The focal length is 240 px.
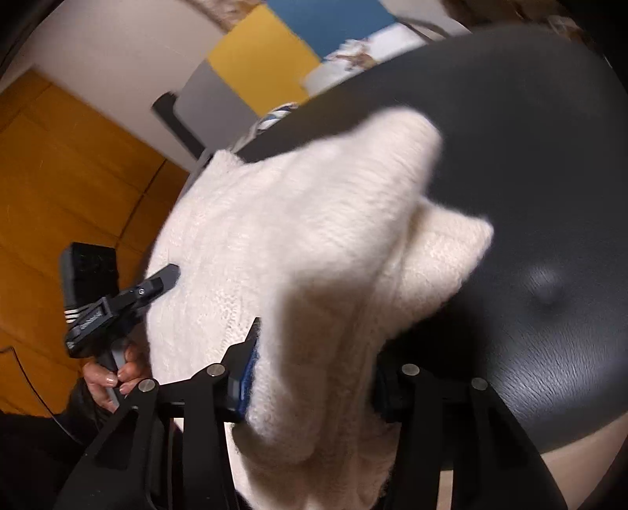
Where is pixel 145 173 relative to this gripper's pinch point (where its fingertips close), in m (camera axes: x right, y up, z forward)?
(-1.205, 0.699, 1.268)

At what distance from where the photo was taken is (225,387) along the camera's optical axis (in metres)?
0.075

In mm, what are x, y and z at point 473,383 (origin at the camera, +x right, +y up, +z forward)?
(58, -42, 64)

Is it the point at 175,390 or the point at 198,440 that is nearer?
the point at 198,440

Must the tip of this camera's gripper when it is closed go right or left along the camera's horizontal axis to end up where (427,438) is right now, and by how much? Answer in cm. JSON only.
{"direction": "right", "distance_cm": 3.0}

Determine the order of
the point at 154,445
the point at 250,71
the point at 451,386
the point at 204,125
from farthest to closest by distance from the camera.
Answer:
the point at 204,125
the point at 250,71
the point at 451,386
the point at 154,445

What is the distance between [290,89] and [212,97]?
0.436m

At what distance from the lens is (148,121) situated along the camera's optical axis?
1.247 m

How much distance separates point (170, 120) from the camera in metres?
1.160

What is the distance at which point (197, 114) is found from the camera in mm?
1085

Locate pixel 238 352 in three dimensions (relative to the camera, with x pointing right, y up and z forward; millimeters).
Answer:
(-29, -36, 91)

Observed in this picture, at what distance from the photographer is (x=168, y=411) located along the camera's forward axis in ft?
0.209

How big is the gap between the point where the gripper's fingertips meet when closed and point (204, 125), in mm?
1434

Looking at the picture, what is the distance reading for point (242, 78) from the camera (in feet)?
2.924

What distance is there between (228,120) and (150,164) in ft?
2.775

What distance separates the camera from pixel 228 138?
1.170 metres

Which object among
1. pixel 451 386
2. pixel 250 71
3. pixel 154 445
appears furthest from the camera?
pixel 250 71

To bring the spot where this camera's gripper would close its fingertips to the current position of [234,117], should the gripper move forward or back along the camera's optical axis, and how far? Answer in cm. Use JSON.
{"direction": "forward", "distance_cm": 93.8}

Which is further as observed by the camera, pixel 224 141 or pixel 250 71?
pixel 224 141

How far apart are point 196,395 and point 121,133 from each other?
82.39 inches

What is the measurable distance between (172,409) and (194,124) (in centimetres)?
152.3

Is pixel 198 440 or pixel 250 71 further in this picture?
pixel 250 71

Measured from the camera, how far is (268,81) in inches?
35.25

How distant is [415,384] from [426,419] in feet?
0.053

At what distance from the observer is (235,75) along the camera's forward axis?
2.883 feet

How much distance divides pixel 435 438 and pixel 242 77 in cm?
131.7

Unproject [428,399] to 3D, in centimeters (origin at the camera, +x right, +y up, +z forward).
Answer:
(3.7, -4.2, 6.1)
